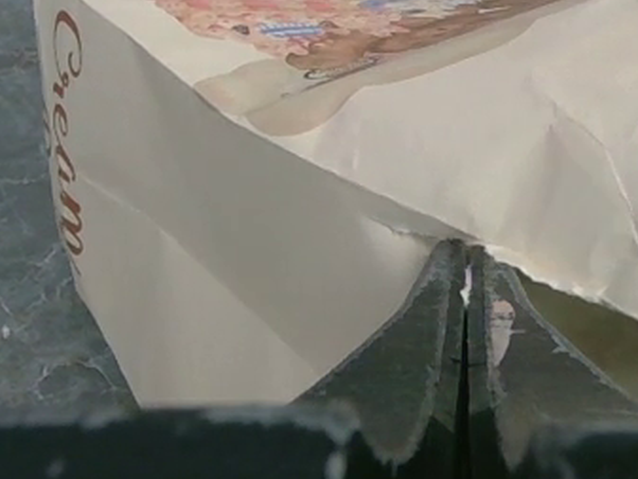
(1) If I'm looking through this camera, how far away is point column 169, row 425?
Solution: 3.6 centimeters
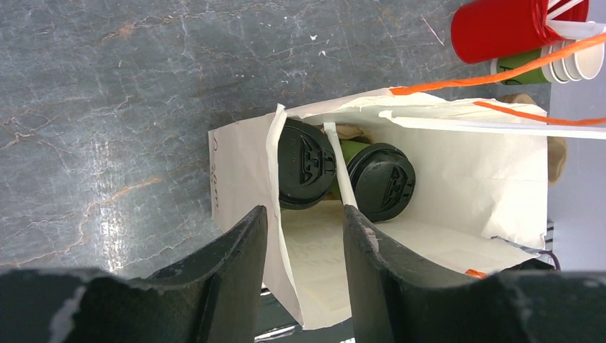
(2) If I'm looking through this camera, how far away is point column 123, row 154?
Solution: 34.8 centimeters
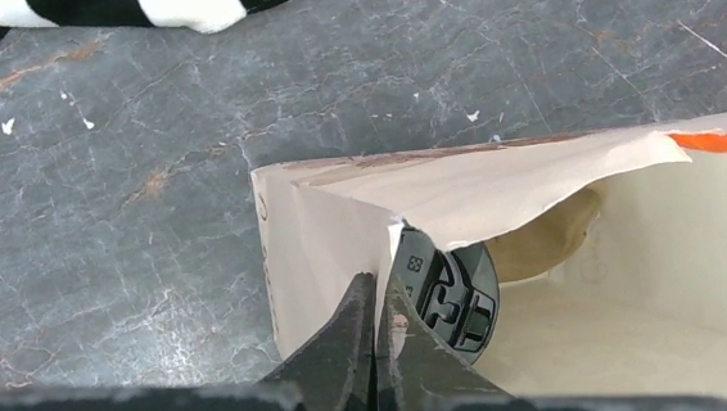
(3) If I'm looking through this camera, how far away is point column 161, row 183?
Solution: 37.5 centimeters
